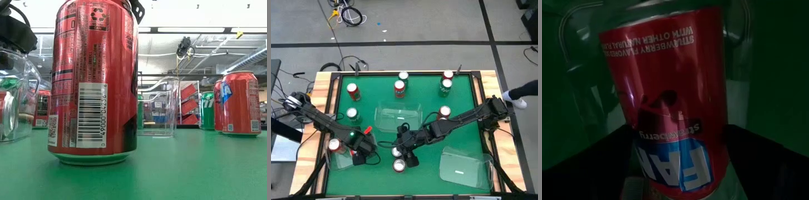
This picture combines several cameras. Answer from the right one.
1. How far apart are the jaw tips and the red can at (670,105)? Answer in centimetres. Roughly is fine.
3
